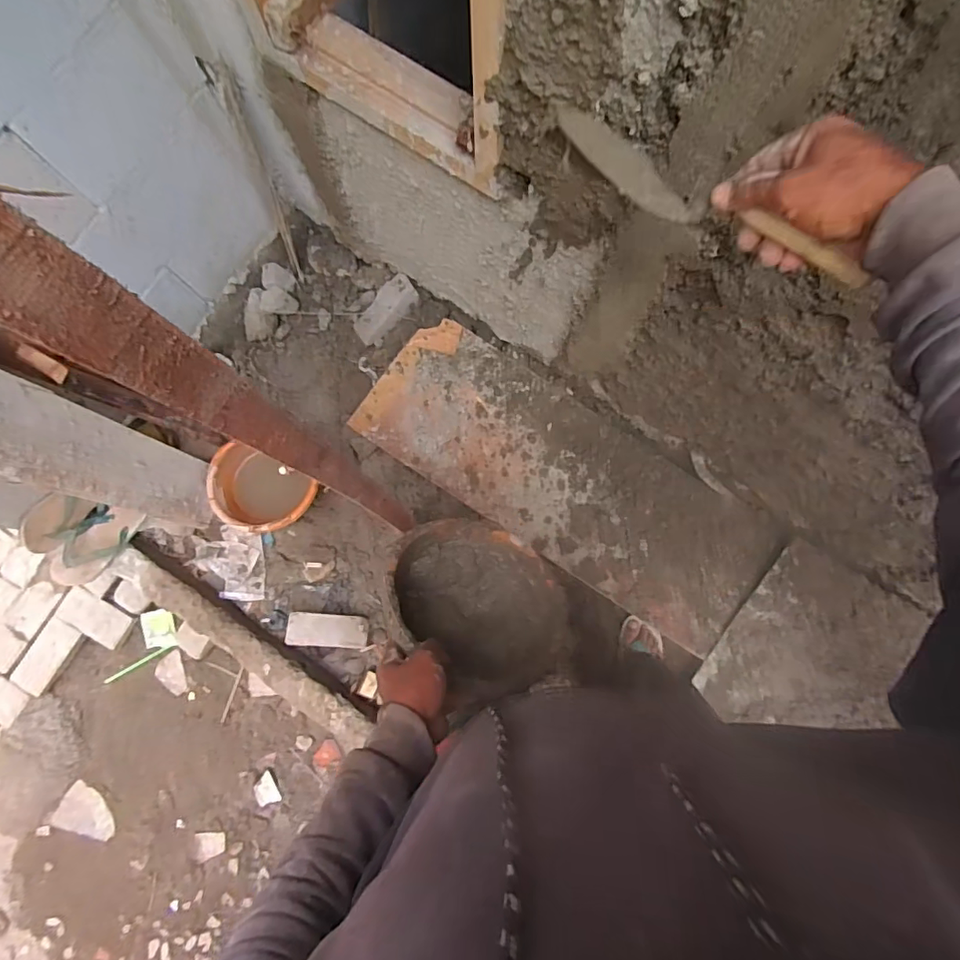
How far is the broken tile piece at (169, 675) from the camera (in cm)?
158.7
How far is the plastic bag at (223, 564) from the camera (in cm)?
143.0
